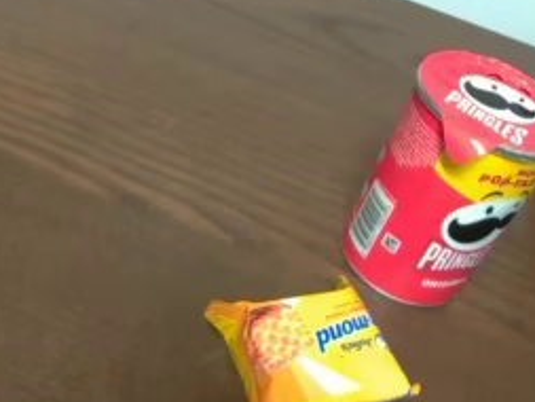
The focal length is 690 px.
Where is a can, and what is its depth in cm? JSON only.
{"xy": [481, 136], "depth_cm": 27.1}
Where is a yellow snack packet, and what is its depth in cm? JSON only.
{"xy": [322, 371], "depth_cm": 25.7}
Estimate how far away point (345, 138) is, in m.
0.419
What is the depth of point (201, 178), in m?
0.356
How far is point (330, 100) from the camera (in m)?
0.445
